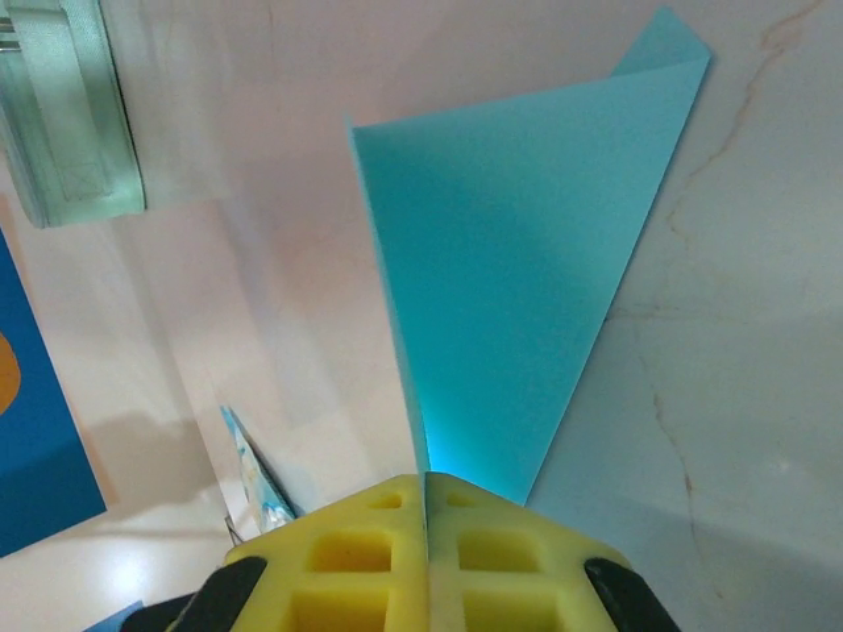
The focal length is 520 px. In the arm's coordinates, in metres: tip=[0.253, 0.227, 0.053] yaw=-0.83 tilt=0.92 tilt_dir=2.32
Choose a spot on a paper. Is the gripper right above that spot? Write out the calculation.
Paper: pixel (527, 303)
Spot straight below the gripper: (576, 413)
Gap right in the picture ≈ -0.015 m
Gap up in the picture ≈ 0.023 m
Picture right, in the arm's axes = (cos(yaw), sin(yaw)) = (cos(-0.83), sin(-0.83)) = (0.675, -0.738)
Picture up, in the arm's axes = (-sin(yaw), cos(yaw)) = (0.738, 0.675)
Move = gap right × picture right + gap up × picture up = -0.015 × (0.675, -0.738) + 0.023 × (0.738, 0.675) = (0.007, 0.027) m
Target = tip + move = (0.253, 0.227) + (0.007, 0.027) = (0.260, 0.254) m
Distance to move = √(0.007² + 0.027²) = 0.028 m
Lined up (within 0.02 m)? 0.028 ≥ 0.02, so no
